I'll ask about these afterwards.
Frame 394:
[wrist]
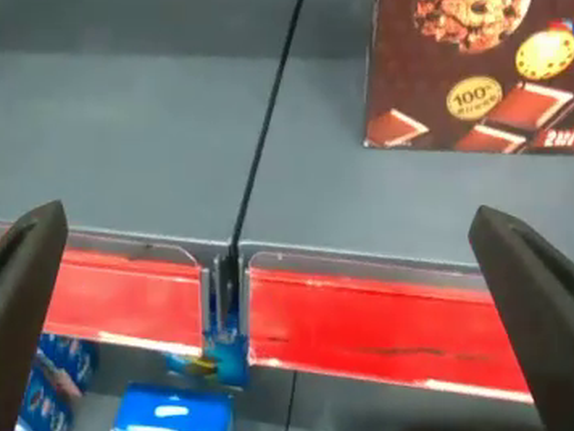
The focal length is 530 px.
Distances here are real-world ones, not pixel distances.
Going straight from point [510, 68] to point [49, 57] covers 248 mm.
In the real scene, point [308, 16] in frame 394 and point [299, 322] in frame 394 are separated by 199 mm, point to point.
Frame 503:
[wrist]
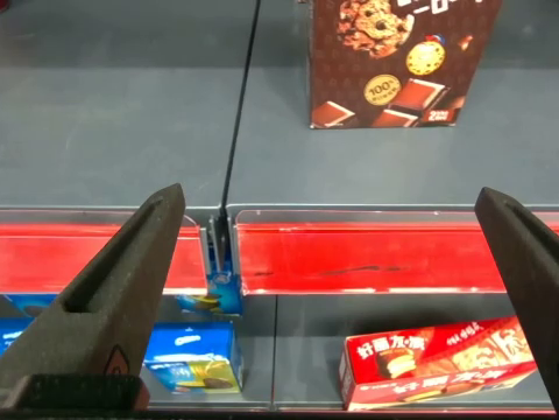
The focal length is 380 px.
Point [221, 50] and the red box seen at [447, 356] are 404 mm apart.
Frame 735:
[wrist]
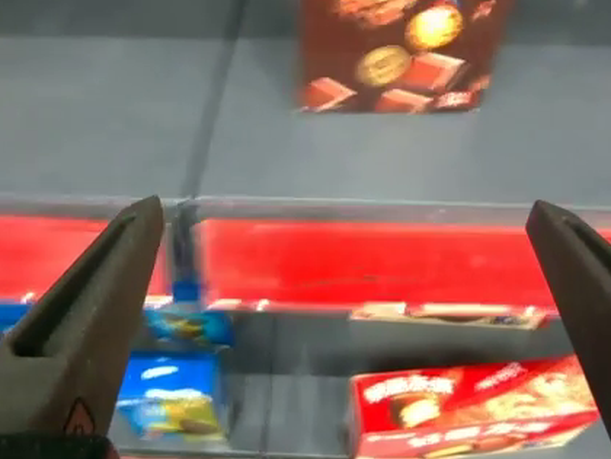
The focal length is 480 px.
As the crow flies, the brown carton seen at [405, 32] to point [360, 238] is 93 mm.
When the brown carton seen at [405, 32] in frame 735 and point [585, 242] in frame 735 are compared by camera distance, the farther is the brown carton seen at [405, 32] in frame 735.
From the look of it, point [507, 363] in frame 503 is 425 mm from the camera.
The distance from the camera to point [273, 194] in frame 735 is 209 mm.
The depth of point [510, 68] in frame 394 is 206 mm.
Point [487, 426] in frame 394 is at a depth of 557 mm.
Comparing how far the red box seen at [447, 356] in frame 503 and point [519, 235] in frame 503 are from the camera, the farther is the red box seen at [447, 356] in frame 503.
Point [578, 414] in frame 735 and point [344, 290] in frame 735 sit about 366 mm from each other.
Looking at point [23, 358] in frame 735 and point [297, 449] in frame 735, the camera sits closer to point [23, 358] in frame 735.
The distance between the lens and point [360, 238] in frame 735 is 198 mm.
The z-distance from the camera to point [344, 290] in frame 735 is 212 mm.
